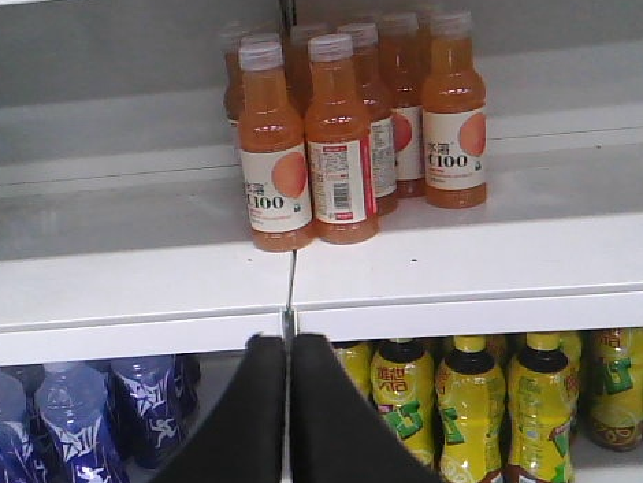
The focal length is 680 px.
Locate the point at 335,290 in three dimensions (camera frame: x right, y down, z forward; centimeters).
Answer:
(1.2, 4.3, 59.1)

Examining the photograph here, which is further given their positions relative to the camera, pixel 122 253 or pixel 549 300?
pixel 122 253

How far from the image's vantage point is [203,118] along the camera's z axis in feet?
2.815

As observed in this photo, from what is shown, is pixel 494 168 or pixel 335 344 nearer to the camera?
pixel 335 344

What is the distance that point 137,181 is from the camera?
884 millimetres

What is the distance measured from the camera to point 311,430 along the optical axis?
0.088 metres

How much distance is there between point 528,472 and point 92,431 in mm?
451

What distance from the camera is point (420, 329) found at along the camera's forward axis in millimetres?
572

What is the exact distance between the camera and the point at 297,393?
9.8 centimetres

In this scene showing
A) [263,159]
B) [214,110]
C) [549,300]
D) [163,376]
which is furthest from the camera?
[214,110]

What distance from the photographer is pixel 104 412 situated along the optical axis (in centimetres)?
73.2

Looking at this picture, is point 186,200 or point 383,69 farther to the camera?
point 186,200

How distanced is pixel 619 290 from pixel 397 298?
6.77 inches

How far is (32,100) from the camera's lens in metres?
0.853

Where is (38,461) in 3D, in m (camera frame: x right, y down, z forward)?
(-0.314, 0.245, 0.755)

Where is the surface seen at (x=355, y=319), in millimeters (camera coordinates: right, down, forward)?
(28, 65, 571)

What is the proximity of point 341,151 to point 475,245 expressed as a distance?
0.152 metres

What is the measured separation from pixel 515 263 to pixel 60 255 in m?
0.456

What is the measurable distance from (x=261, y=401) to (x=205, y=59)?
0.789 meters

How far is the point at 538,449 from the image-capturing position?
69.9cm

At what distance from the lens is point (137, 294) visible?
615 millimetres

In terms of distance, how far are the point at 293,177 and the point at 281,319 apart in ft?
0.470

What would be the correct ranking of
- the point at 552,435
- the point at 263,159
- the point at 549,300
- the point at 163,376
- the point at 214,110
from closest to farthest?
the point at 549,300, the point at 263,159, the point at 552,435, the point at 163,376, the point at 214,110
